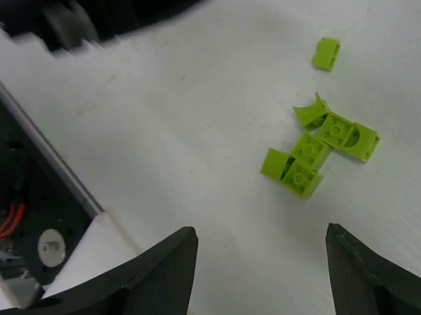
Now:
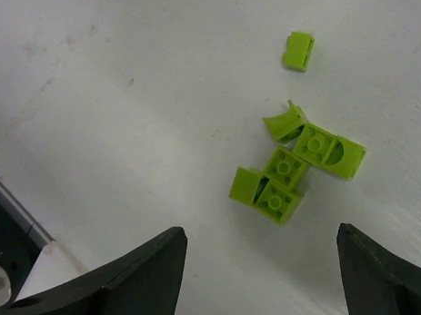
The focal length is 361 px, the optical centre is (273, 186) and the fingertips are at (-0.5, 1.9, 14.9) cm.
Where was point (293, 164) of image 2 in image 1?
[316, 147]
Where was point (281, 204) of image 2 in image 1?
[304, 180]
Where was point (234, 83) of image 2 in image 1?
[270, 79]
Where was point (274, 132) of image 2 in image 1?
[301, 118]
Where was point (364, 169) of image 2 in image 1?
[377, 154]
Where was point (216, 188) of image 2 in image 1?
[250, 166]
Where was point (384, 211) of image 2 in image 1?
[392, 190]
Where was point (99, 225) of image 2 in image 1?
[145, 198]
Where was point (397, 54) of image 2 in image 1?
[410, 57]
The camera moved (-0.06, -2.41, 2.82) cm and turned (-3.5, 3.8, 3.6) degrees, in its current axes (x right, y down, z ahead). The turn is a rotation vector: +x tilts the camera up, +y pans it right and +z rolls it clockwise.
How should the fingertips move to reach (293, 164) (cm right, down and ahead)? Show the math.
In image 1: (316, 147)
Lens distortion: small
Corrected for the turn = (316, 147) rotated by (3.5, -3.8, -3.6) degrees = (289, 123)
Shift in y = 123 - 164 = -41 px
Pixels from centre = 123 - 186 = -63 px
Depth = (focal length * move down - pixels from centre * move ahead) / shift = (361 * (-2.41) - (-63) * 2.82) / (-41) = (-870.01 - (-177.66)) / (-41) = -692.35 / (-41) = 16.9 cm
Right of the camera = (x - centre x) * depth / focal length = (293 - 273) * 16.9 / 361 = 0.9 cm
Down from the camera = (y - centre y) * depth / focal length = (164 - 186) * 16.9 / 361 = -1.0 cm
From the fingertips = (right, down, depth) - fingertips = (0.9, -1.0, 16.9) - (-0.5, 1.9, 14.9) = (1.4, -2.9, 2.0) cm
Would closing now pinch that exact spot? no
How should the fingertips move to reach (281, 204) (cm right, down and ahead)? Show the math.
In image 1: (304, 180)
Lens distortion: small
Corrected for the turn = (304, 180) rotated by (3.5, -3.8, -3.6) degrees = (279, 157)
Shift in y = 157 - 204 = -47 px
Pixels from centre = 157 - 186 = -29 px
Depth = (focal length * move down - pixels from centre * move ahead) / shift = (361 * (-2.41) - (-29) * 2.82) / (-47) = (-870.01 - (-81.78)) / (-47) = -788.23 / (-47) = 16.8 cm
Right of the camera = (x - centre x) * depth / focal length = (281 - 273) * 16.8 / 361 = 0.4 cm
Down from the camera = (y - centre y) * depth / focal length = (204 - 186) * 16.8 / 361 = 0.8 cm
From the fingertips = (right, down, depth) - fingertips = (0.4, 0.8, 16.8) - (-0.5, 1.9, 14.9) = (0.9, -1.1, 1.9) cm
Would closing now pinch that exact spot? no
